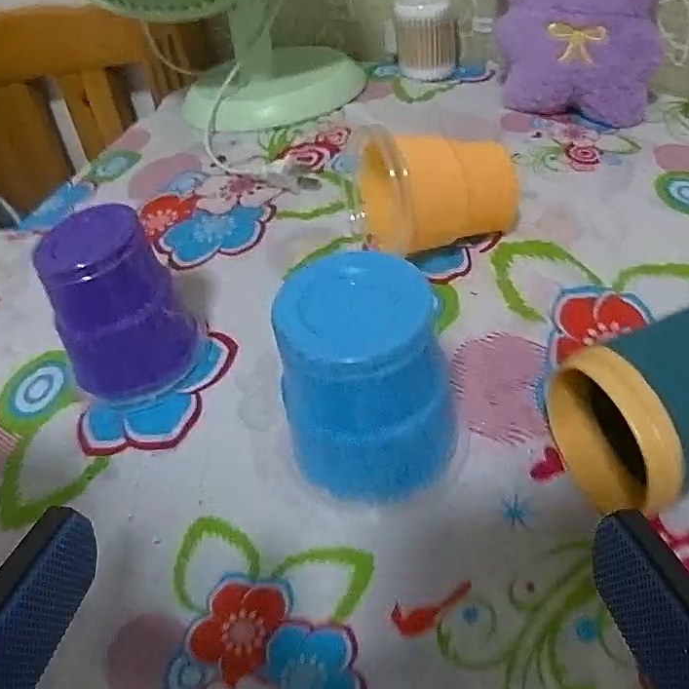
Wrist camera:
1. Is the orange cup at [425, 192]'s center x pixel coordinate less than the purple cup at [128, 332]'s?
No
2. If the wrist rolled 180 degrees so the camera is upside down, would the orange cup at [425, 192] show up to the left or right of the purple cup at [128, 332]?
Left
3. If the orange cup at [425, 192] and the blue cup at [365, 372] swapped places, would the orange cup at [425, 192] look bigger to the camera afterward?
Yes
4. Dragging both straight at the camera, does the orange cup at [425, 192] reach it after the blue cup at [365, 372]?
Yes
